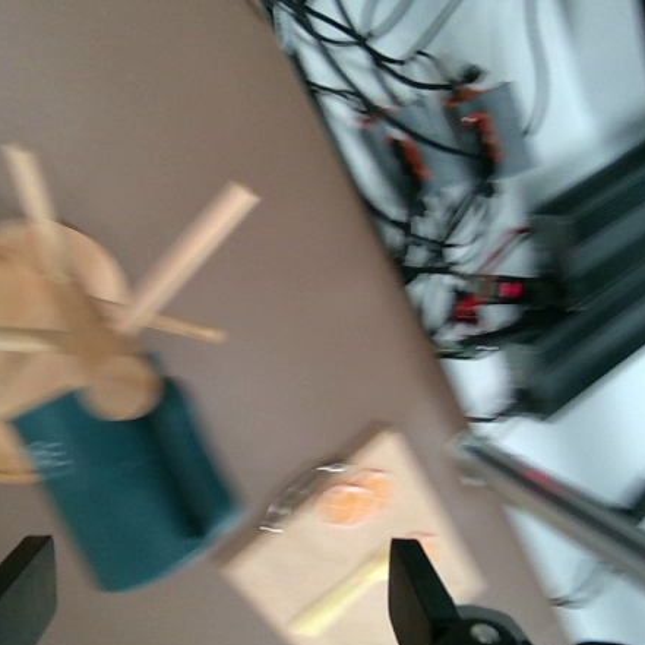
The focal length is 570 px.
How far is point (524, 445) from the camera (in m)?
0.77
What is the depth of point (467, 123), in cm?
54.1
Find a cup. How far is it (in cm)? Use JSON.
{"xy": [130, 490], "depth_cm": 24.2}
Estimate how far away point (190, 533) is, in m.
0.25
